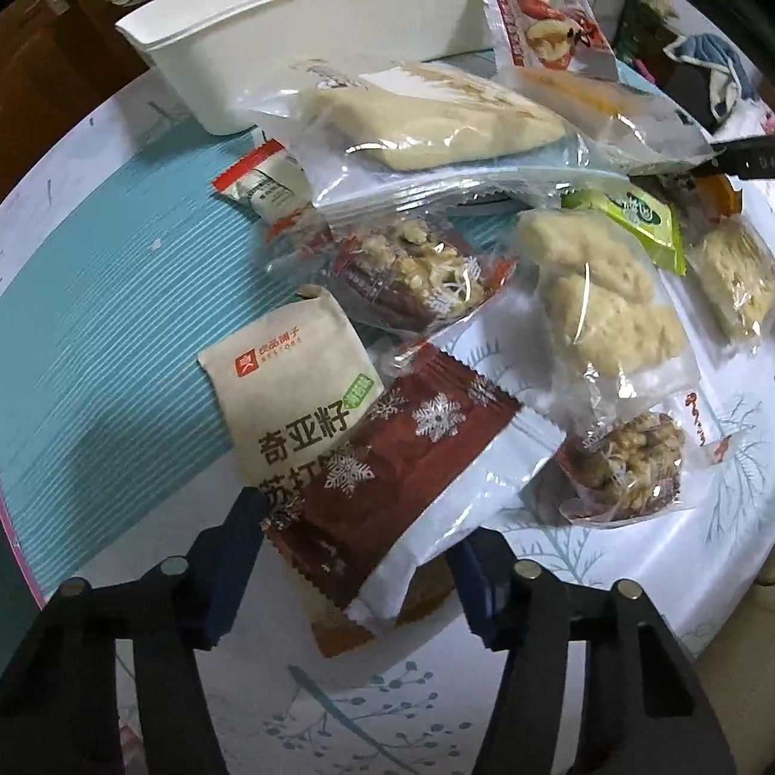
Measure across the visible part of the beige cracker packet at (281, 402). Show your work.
Physical size ≈ 5.6 cm
Endpoints: (231, 435), (364, 349)
Size in the image = √((364 - 231)² + (435 - 349)²) = 158 px
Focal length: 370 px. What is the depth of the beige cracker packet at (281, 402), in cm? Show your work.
Depth = focal length × physical size / size in the image = 370 × 5.6 / 158 = 13.1 cm
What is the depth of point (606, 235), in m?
0.105
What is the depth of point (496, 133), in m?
0.098
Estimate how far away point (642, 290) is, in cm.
9.8
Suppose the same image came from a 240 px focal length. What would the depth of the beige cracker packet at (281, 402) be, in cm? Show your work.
Depth = focal length × physical size / size in the image = 240 × 5.6 / 158 = 8.5 cm
